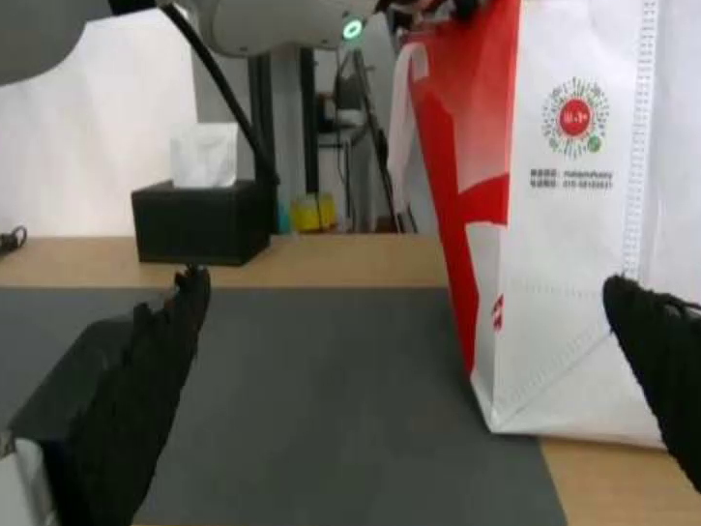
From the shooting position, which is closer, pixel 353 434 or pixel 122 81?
pixel 353 434

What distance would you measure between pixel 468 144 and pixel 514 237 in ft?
0.233

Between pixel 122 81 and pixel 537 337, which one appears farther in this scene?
pixel 122 81

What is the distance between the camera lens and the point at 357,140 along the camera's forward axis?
249.6cm

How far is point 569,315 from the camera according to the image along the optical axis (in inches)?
14.11

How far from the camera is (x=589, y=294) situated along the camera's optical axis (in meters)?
0.352

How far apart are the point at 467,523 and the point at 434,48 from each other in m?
0.298

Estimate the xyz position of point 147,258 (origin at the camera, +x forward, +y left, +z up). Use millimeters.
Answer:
(833, 355, 5)

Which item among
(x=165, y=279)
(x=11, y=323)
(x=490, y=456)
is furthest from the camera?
(x=165, y=279)

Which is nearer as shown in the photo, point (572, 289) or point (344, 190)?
point (572, 289)

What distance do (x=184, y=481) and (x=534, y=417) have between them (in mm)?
288

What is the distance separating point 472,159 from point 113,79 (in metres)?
0.833

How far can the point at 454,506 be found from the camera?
1.126 ft

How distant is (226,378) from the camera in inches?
19.85

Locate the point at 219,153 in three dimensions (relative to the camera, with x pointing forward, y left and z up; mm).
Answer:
(847, 233, 145)

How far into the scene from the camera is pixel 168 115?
0.957 m

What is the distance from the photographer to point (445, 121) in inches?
16.23

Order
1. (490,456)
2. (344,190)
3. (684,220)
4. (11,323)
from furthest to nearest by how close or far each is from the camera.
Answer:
(344,190) → (11,323) → (490,456) → (684,220)

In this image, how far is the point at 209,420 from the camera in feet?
1.456

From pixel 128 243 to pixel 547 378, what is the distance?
84.3 centimetres

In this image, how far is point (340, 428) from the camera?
1.385 ft

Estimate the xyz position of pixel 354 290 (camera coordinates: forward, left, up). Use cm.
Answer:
(68.8, -0.5, -3.1)

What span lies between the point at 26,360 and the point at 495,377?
0.526 metres
